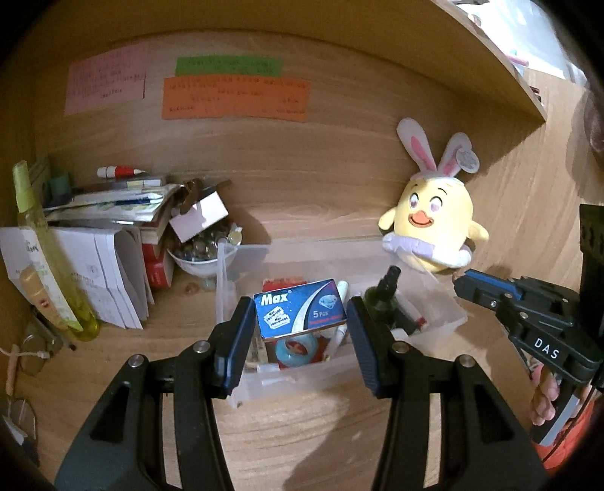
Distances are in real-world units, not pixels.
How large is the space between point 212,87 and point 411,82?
0.33 meters

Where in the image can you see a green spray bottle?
(45, 257)

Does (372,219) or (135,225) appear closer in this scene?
(135,225)

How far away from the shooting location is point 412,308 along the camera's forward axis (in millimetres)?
274

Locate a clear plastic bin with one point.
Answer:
[447,321]

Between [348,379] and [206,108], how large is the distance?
1.211 feet

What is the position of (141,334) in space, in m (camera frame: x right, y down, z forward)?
(-0.192, 0.108, 0.214)

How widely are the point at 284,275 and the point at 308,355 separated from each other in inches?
4.88

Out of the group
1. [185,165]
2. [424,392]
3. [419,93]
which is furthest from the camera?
[419,93]

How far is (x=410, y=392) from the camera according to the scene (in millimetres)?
52

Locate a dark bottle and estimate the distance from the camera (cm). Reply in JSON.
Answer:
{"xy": [383, 298], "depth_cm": 24.1}

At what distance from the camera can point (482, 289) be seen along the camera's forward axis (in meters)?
0.14

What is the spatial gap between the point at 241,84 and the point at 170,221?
8.06 inches

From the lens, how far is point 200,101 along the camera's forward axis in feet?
0.82

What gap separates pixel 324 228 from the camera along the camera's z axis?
43.1cm

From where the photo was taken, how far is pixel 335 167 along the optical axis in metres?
0.37

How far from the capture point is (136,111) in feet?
0.72

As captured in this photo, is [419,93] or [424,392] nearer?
[424,392]

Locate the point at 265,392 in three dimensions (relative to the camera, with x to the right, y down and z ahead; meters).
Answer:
(-0.030, 0.126, 0.167)

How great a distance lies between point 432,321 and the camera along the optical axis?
258mm
